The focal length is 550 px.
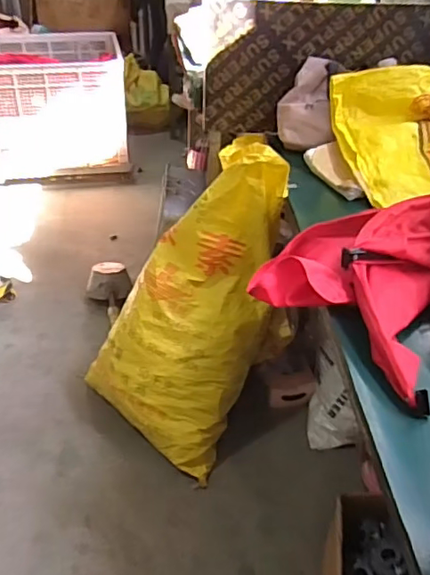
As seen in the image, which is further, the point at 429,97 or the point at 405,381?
the point at 429,97

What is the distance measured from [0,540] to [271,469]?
73.6 centimetres

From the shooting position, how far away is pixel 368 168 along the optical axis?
1282 millimetres

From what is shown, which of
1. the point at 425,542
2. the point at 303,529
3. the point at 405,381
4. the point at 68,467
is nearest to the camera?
the point at 425,542

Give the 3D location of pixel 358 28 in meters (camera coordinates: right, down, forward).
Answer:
(0.364, -0.657, 1.443)

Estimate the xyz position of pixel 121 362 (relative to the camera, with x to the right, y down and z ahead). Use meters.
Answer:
(-0.260, 0.209, 1.520)

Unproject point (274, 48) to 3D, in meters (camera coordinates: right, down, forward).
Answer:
(0.154, -0.617, 1.463)

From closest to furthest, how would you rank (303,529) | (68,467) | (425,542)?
(425,542) → (303,529) → (68,467)

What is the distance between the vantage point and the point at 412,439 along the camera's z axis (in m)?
0.691

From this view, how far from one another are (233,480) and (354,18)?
1256 millimetres

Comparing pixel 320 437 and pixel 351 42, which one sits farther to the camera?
pixel 320 437

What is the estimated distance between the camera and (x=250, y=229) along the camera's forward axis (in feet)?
4.377

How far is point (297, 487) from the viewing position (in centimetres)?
148.9

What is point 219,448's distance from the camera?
1621 mm

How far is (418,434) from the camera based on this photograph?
2.301ft

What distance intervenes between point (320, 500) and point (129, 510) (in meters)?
0.499

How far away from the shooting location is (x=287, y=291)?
0.912m

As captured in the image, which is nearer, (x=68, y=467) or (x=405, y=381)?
(x=405, y=381)

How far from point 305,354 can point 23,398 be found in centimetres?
90.9

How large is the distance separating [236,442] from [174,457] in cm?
23.8

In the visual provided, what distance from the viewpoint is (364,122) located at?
1.380 meters

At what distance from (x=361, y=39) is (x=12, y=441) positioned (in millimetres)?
1463

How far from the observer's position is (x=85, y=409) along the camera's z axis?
1.713 metres
